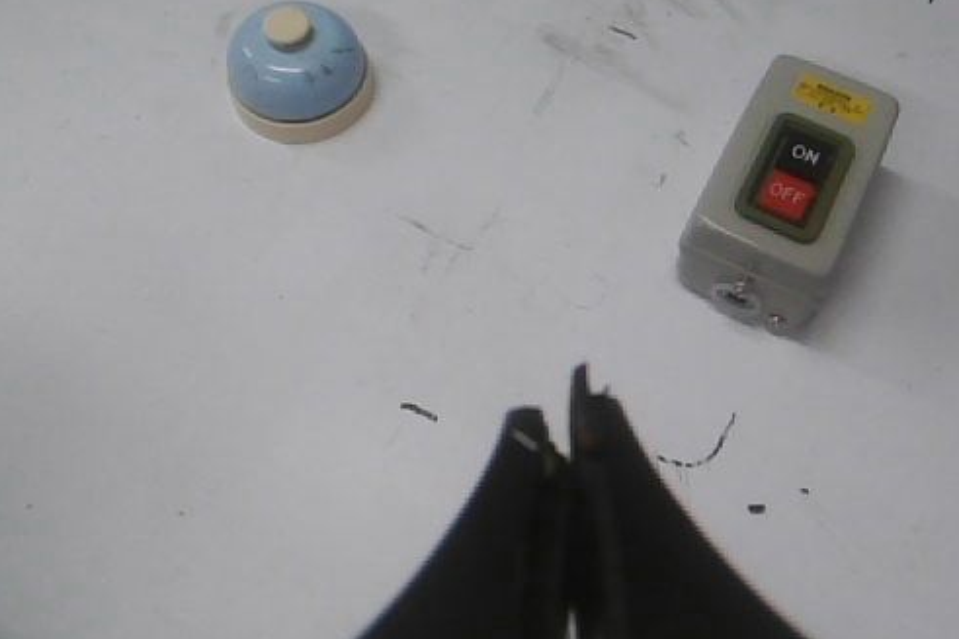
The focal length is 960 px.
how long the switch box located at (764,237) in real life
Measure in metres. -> 0.106 m
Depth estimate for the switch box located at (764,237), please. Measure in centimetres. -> 35.3 cm
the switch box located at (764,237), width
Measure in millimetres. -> 54 mm
